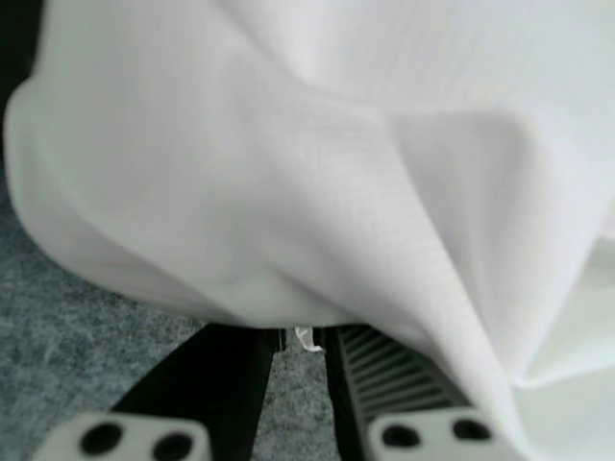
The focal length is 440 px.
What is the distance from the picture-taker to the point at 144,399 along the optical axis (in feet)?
0.36

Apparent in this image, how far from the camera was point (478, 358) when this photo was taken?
0.12 metres

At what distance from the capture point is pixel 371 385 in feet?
0.38

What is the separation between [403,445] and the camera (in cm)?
9.8

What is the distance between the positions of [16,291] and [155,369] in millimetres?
40

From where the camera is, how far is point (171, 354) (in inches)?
4.96

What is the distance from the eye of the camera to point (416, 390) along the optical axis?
11.4cm

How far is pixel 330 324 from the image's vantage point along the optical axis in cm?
14.1

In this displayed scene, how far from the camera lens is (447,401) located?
0.359ft

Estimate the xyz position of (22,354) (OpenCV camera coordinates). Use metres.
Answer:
(-0.073, 0.034, 0.115)

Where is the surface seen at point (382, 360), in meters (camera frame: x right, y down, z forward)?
(0.024, 0.038, 0.125)

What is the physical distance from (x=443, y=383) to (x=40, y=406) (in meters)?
0.11

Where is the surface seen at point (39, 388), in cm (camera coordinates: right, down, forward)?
(-7.0, 4.3, 11.7)

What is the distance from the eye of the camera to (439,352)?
0.404 feet
